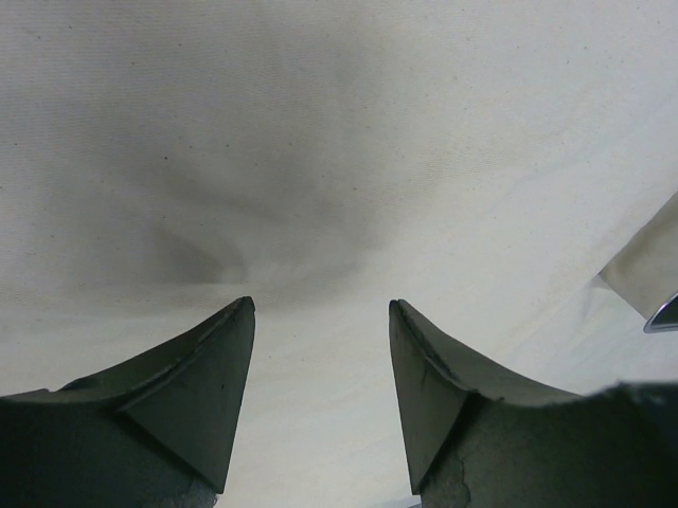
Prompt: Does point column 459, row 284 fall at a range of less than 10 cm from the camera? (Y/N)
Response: N.

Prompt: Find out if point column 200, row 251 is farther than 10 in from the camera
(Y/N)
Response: N.

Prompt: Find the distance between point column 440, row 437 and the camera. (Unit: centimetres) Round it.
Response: 8 cm.

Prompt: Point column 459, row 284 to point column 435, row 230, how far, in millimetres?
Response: 50 mm.

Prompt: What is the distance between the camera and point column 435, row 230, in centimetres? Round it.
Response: 19 cm.

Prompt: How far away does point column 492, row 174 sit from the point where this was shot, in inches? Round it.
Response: 7 in.

